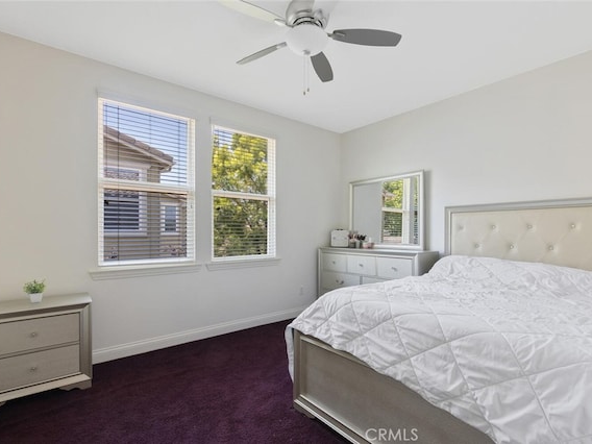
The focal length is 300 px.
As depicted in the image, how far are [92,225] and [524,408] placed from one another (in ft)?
9.82

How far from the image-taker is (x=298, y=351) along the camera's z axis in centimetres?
192

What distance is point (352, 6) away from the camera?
75.4 inches

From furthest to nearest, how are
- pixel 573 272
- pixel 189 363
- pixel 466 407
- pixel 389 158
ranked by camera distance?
pixel 389 158, pixel 189 363, pixel 573 272, pixel 466 407

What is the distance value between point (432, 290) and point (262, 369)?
149 cm

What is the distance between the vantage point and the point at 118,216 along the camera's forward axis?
275cm

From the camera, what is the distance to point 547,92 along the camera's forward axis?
2546 mm

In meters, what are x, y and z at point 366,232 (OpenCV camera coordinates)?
(0.94, 0.15, 4.05)

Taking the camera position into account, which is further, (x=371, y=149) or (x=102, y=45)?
(x=371, y=149)

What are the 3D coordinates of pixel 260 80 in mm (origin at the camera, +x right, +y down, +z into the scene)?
(-339, -1341, 2901)

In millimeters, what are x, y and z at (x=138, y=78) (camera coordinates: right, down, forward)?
(-1451, -1319, 2833)

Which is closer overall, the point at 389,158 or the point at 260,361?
the point at 260,361

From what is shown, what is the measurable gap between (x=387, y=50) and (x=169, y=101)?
81.0 inches

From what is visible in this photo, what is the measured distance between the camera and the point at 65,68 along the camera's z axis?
8.18ft

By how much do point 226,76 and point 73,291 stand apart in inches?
89.2

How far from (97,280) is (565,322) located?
3132 millimetres

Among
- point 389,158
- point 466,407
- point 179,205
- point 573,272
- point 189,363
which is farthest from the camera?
point 389,158

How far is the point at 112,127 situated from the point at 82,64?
20.6 inches

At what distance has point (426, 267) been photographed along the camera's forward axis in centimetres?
311

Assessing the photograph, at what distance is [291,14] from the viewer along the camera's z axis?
185 cm

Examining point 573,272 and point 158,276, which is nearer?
point 573,272

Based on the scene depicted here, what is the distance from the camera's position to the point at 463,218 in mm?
3031

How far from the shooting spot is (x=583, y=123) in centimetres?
237
